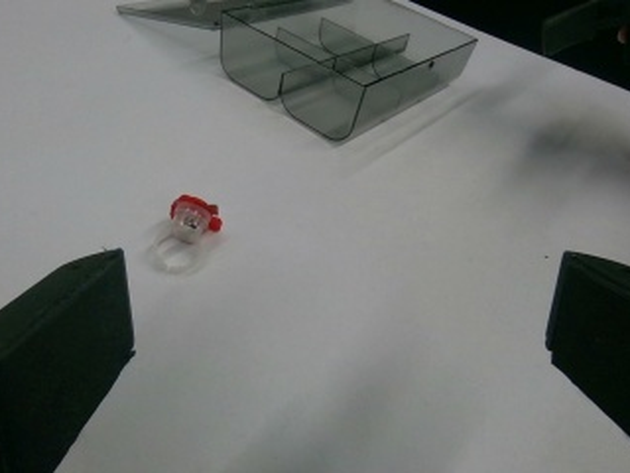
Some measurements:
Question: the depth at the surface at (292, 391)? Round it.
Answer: approximately 6 inches

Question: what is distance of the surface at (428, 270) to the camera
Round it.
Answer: approximately 9 inches

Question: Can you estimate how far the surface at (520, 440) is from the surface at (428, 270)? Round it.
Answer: approximately 3 inches

